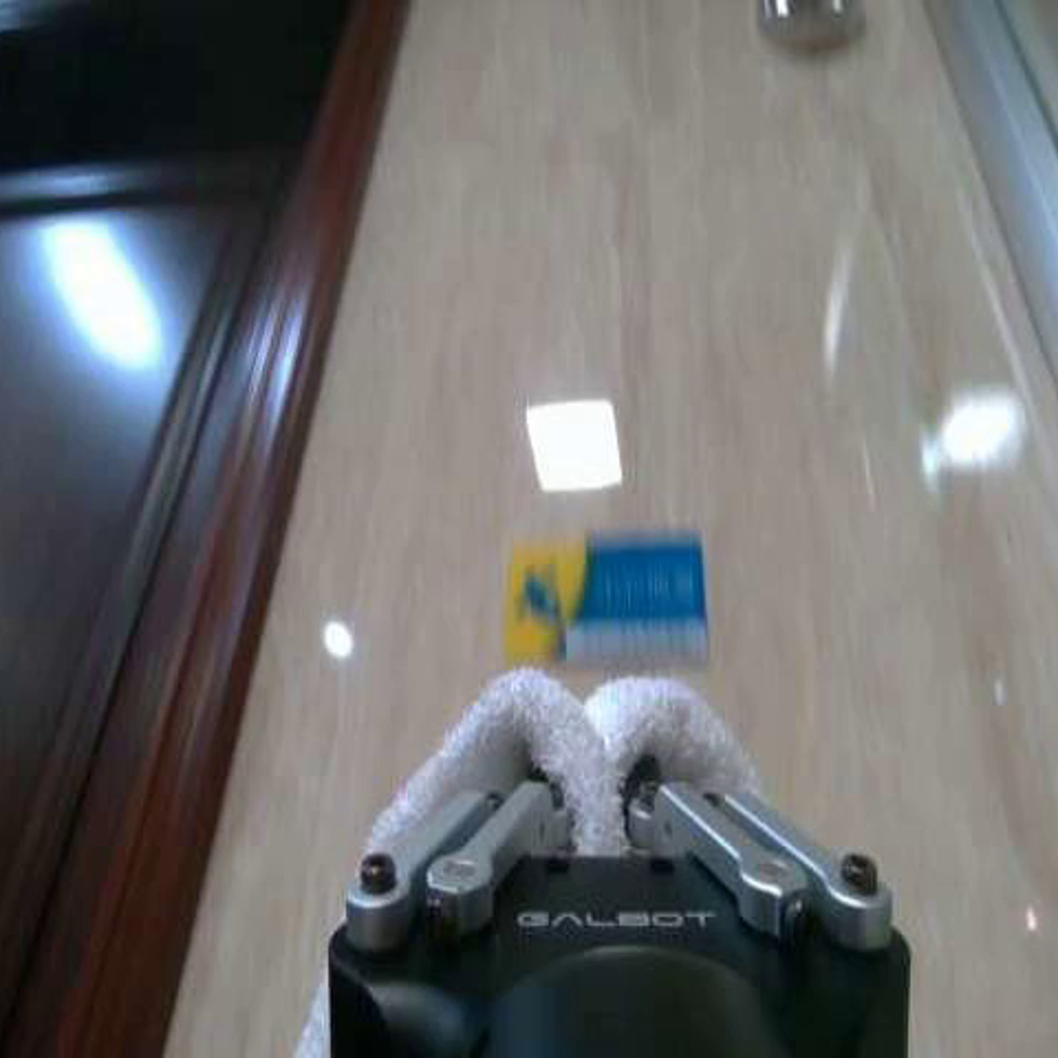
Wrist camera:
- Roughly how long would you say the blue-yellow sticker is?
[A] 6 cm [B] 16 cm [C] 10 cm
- C
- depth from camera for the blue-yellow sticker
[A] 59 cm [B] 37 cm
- B
